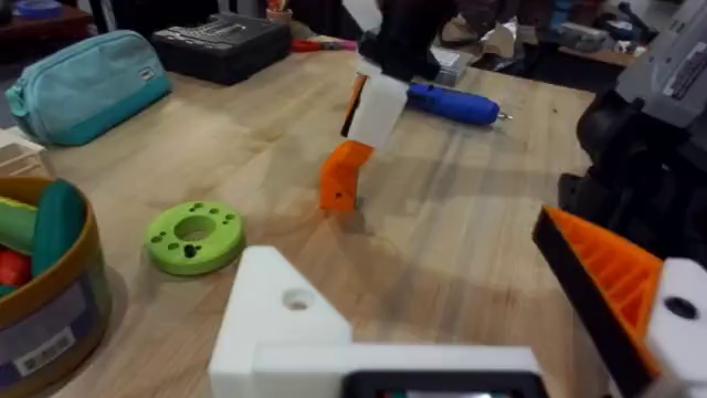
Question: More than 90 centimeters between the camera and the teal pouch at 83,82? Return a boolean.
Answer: False

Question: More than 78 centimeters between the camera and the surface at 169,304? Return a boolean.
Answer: False

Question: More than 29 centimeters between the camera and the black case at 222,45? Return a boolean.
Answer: True

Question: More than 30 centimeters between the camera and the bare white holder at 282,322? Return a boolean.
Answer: False

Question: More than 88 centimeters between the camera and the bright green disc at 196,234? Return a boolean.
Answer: False

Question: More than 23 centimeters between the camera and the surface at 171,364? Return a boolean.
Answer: True

